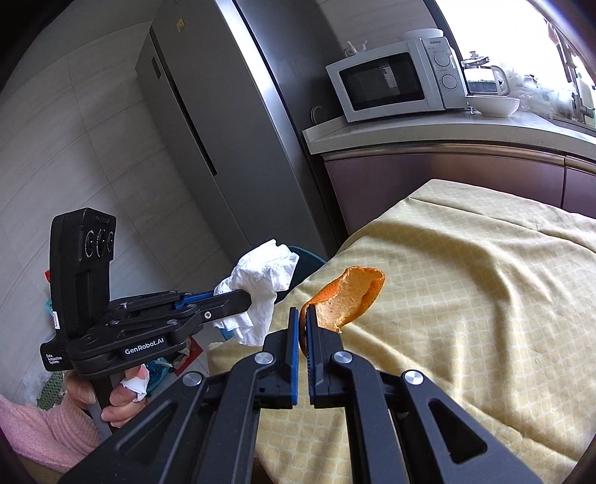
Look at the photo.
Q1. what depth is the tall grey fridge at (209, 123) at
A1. roughly 75.2 centimeters

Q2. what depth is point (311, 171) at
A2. roughly 72.3 centimeters

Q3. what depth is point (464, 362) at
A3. roughly 12.2 centimeters

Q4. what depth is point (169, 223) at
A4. roughly 126.2 centimeters

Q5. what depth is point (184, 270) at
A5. roughly 138.9 centimeters

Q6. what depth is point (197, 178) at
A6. roughly 112.3 centimeters

